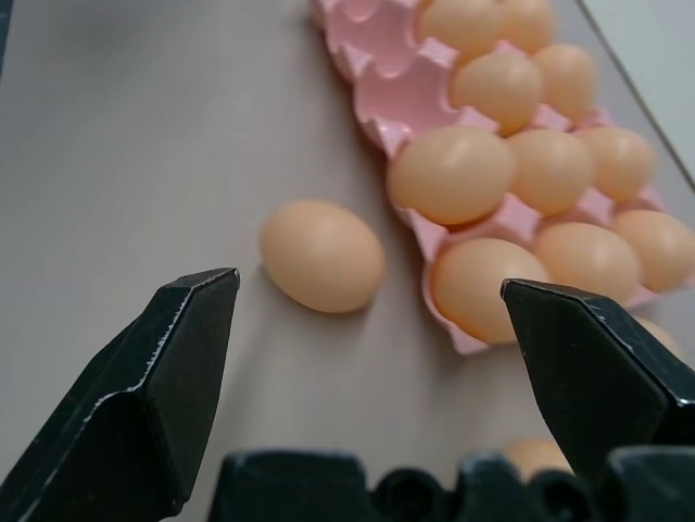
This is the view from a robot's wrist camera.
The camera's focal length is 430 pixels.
1. Which is the more distant of the spot at pixel (442, 213) and the spot at pixel (337, 47)?
The spot at pixel (337, 47).
2. Need the farther of the spot at pixel (194, 460) and the spot at pixel (285, 389) from the camera.
The spot at pixel (285, 389).
3. Give the depth of the spot at pixel (611, 248) relative to the camera. No need to be exact.
17 cm.
